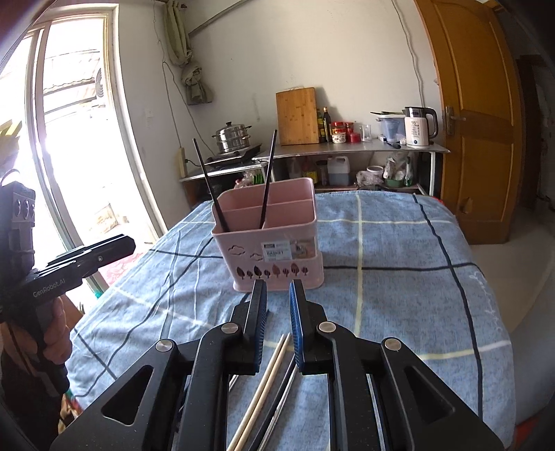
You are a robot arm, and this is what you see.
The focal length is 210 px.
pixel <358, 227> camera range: 42.3 centimetres
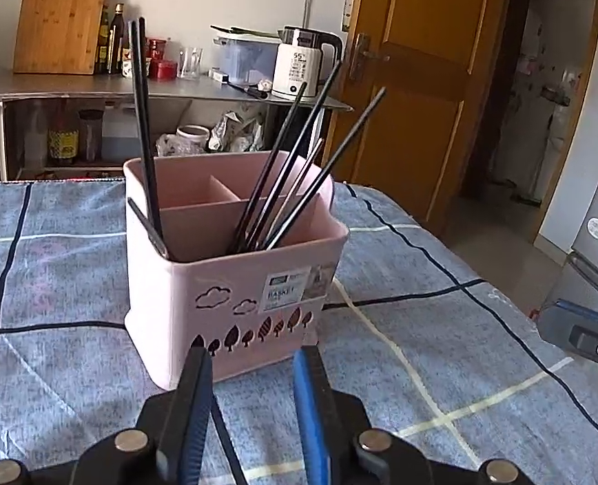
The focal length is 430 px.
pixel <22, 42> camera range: 112.8 centimetres
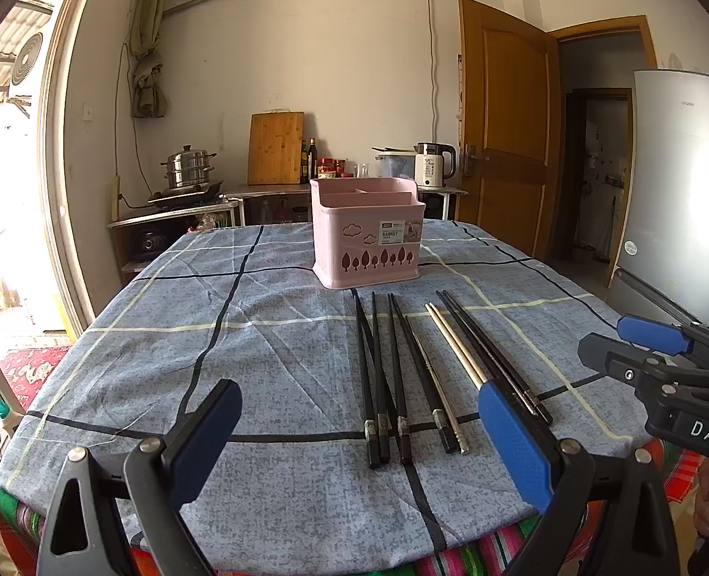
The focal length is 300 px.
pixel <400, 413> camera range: 20.2 centimetres
